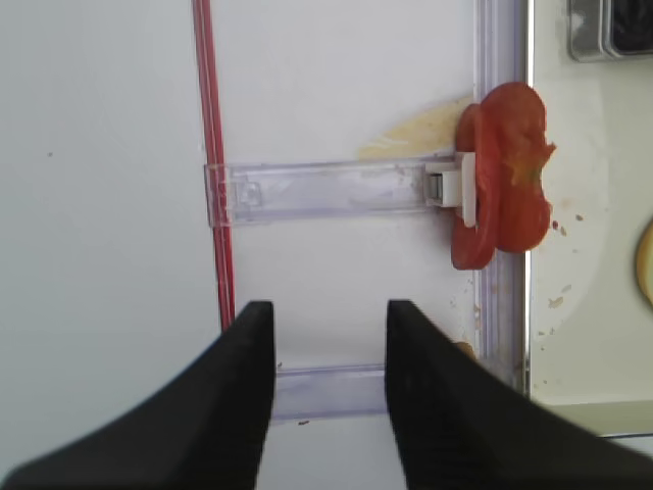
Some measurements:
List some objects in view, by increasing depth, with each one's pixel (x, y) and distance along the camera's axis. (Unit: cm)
1. red tomato: [517, 113]; 25.9 cm
2. white plastic clip: [448, 184]; 26.9 cm
3. red tomato: [472, 248]; 27.0 cm
4. red strip: [204, 39]; 29.7 cm
5. beige tray: [590, 326]; 32.7 cm

